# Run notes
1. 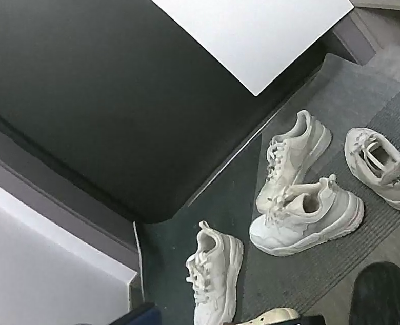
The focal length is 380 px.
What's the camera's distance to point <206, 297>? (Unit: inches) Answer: 32.0 inches
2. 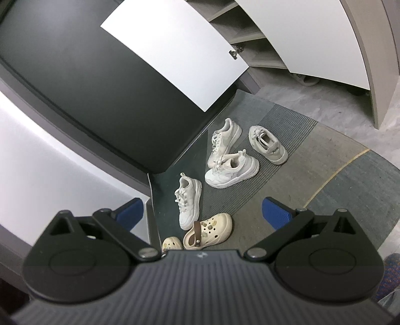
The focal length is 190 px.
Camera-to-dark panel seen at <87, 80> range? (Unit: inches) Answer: 36.1 inches
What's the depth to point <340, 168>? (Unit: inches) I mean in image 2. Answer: 19.1 inches
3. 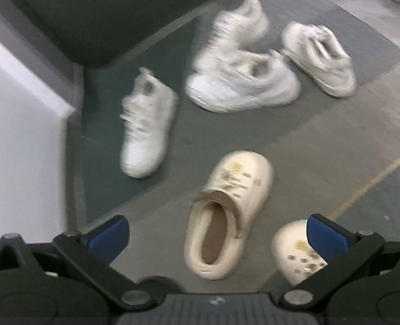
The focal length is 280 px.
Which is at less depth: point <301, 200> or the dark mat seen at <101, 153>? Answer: point <301, 200>
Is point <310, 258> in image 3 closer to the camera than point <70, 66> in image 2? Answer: yes
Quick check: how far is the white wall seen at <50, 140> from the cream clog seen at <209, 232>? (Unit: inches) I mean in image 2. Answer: 39.6 inches
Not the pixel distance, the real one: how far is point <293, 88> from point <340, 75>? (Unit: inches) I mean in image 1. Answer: 7.1 inches
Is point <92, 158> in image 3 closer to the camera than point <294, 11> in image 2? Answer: no
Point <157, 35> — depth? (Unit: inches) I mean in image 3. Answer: 39.7 inches
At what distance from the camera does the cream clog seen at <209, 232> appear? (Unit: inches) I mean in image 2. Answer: 26.4 inches
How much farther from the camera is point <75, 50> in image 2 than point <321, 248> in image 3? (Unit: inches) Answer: 27.4 inches
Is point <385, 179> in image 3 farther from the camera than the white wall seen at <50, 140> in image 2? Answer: no
